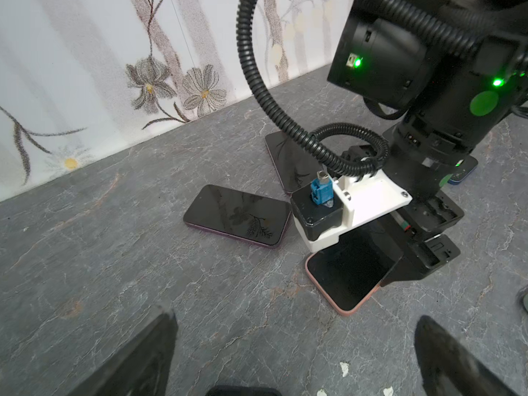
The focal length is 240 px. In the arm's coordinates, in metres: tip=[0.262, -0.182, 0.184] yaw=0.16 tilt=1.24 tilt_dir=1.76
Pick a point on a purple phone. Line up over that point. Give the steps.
Purple phone: at (237, 214)
Spot straight below the gripper: (304, 390)
Gap right in the image: about -0.089 m
Gap up in the image: about 0.184 m
Image right, in the arm's axes = (cos(yaw), sin(yaw)) = (cos(0.16), sin(0.16)) = (0.987, 0.159)
Image up, in the arm's axes = (-sin(yaw), cos(yaw)) = (-0.159, 0.987)
Move = gap right * image right + gap up * image up = -0.089 * (0.987, 0.159) + 0.184 * (-0.159, 0.987) = (-0.117, 0.167) m
New position = tip + move = (0.262, -0.182) + (-0.117, 0.167) = (0.145, -0.015) m
Distance to move = sqrt((-0.117)^2 + 0.167^2) = 0.204 m
Lined up already (within 0.02 m)? 0.204 >= 0.02, so no
